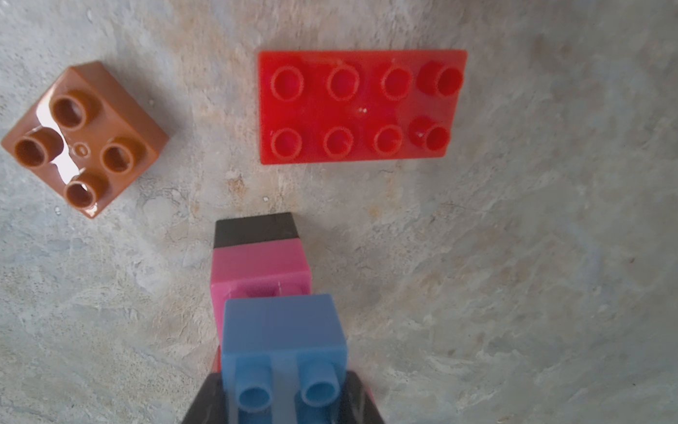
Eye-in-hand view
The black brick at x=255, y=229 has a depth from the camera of 0.123 meters.
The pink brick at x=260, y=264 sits 0.107 meters from the camera.
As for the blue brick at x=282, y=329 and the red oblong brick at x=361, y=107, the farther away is the red oblong brick.
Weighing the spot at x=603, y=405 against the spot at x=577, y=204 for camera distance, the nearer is the spot at x=577, y=204.
